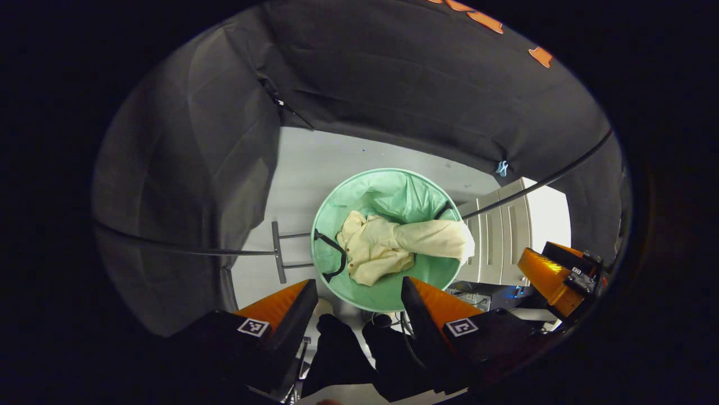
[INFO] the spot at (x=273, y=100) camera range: 27 inches.
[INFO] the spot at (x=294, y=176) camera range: 33 inches.
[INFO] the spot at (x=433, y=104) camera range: 24 inches.
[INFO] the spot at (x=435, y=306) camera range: 4 inches.
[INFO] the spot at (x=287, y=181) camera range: 32 inches.
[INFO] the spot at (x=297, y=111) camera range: 30 inches.
